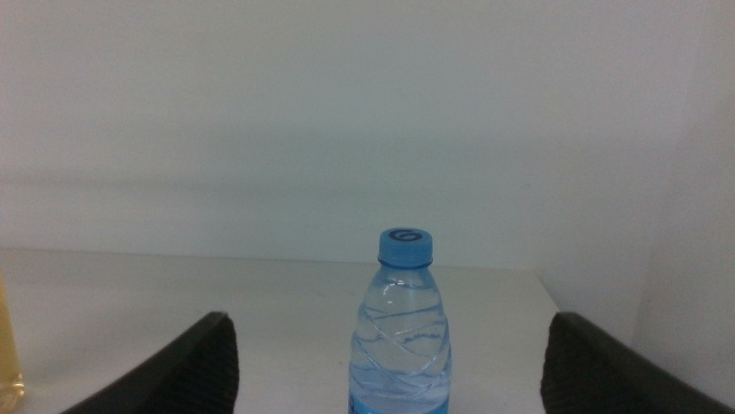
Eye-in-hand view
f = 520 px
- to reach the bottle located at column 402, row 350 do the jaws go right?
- Yes
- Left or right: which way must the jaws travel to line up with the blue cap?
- Right
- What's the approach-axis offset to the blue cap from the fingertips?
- Roughly 17.2 cm
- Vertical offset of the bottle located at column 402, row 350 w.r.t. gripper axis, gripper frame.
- 10.7 cm down
